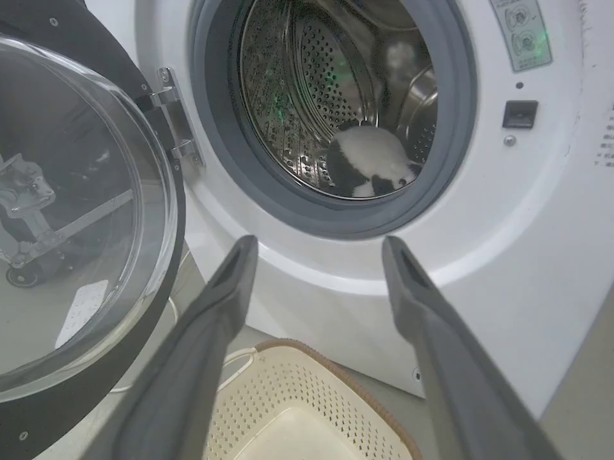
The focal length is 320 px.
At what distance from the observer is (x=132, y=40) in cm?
39.3

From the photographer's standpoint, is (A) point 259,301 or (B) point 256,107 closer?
(B) point 256,107

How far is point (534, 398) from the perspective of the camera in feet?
1.243

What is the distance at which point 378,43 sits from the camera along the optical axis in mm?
612

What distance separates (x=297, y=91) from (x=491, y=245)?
0.463m

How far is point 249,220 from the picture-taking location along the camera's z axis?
19.81 inches

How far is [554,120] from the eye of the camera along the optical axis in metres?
0.230

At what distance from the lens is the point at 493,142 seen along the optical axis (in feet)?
0.867

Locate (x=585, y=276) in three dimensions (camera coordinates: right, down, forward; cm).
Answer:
(24.5, 4.2, 26.6)

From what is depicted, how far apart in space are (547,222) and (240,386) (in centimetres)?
46.4

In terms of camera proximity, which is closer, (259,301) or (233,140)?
(233,140)

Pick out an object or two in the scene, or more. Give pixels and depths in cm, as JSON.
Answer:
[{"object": "grey warning label", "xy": [520, 32], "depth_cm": 21.4}]

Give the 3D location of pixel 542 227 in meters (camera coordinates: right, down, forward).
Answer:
(0.201, -0.002, 0.262)

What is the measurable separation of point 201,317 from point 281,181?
434 millimetres

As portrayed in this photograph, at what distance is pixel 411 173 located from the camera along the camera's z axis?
545 millimetres

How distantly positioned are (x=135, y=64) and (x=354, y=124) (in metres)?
0.420

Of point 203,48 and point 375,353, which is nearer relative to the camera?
point 203,48

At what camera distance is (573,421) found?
46.4 centimetres
